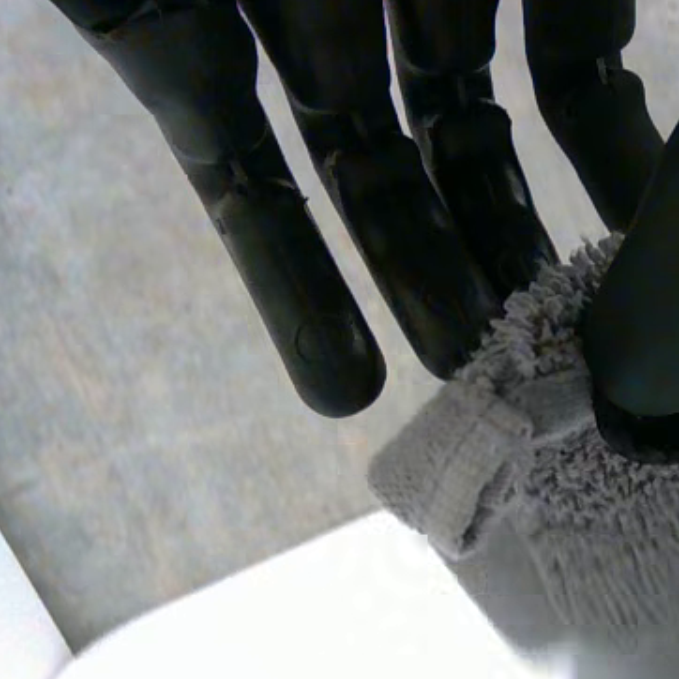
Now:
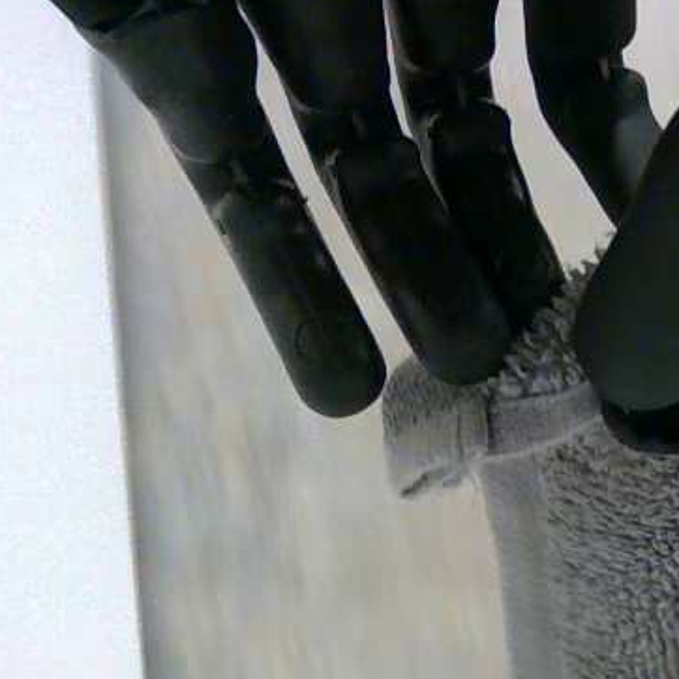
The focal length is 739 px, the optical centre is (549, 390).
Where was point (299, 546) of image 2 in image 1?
[44, 246]
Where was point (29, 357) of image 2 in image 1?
out of view
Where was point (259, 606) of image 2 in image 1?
[24, 312]
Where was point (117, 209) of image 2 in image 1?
out of view
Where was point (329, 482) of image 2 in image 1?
[53, 176]
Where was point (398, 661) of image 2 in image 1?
[183, 333]
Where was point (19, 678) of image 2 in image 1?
out of view
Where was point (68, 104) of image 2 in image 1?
out of view
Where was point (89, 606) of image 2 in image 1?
out of view
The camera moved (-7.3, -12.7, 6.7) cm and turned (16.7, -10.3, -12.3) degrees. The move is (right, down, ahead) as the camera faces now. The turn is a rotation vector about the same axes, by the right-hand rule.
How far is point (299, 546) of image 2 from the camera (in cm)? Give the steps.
In image 1: (44, 246)
Lens distortion: too large to triangulate
Depth ≈ 57.5 cm
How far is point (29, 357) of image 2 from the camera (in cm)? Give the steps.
In image 1: out of view, so can't triangulate
Depth ≈ 46.9 cm
